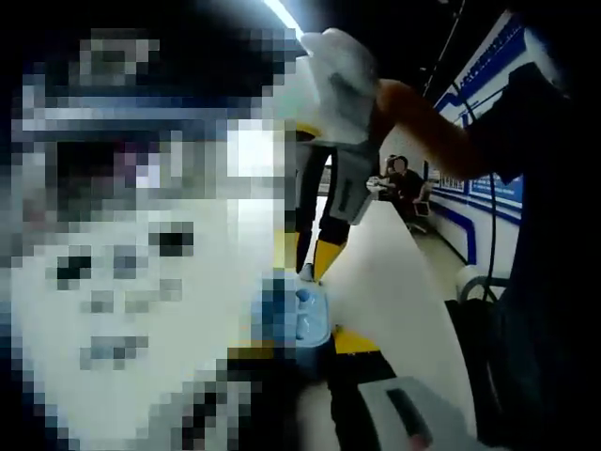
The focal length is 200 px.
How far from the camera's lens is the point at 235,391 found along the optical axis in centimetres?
5.9

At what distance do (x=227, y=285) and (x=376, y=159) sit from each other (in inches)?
6.92

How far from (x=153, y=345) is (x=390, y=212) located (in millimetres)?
606

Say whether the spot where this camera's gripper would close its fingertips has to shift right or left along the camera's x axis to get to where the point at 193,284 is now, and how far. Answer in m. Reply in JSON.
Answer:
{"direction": "left", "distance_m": 0.112}

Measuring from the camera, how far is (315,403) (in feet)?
0.240

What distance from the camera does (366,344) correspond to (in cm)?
8.4

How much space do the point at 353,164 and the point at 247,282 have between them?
0.147 meters

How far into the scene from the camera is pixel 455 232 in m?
2.045

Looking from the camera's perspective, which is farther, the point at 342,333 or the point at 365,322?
the point at 365,322

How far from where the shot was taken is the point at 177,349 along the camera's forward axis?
95mm

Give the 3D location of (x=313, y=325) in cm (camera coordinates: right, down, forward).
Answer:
(0.4, 4.6, 9.5)

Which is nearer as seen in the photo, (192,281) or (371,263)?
(192,281)

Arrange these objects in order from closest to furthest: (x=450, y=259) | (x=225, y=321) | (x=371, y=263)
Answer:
(x=225, y=321) → (x=371, y=263) → (x=450, y=259)

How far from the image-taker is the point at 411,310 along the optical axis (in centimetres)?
14.2

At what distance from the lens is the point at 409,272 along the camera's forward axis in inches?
8.10

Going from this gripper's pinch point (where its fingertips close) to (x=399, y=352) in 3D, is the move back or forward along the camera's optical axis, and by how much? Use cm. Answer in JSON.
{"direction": "back", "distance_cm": 2.3}

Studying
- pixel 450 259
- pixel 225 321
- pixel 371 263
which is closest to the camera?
pixel 225 321

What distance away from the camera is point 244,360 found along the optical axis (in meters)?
0.077

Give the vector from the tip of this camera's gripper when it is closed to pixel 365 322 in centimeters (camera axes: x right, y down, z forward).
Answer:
(4.7, 1.4, 1.0)

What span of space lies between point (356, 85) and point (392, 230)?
0.338 m

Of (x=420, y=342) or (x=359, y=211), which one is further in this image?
(x=359, y=211)

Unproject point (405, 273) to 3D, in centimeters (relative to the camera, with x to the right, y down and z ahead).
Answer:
(11.3, 4.3, 20.4)

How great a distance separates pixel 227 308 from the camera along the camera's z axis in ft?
0.480

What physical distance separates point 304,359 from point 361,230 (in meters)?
0.305

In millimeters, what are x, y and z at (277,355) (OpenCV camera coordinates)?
(-14, 57, 82)

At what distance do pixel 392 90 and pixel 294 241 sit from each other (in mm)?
182

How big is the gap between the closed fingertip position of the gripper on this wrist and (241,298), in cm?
6.6
